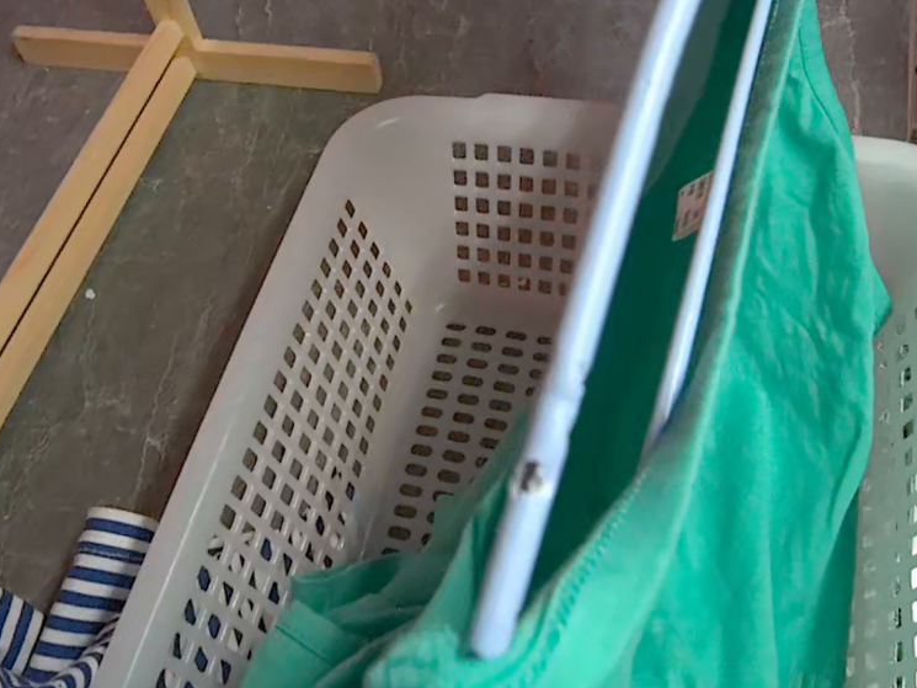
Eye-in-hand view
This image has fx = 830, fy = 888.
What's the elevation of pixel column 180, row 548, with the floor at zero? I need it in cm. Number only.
10.4
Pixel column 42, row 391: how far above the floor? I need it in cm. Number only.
0.0
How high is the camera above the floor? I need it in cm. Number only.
36.2
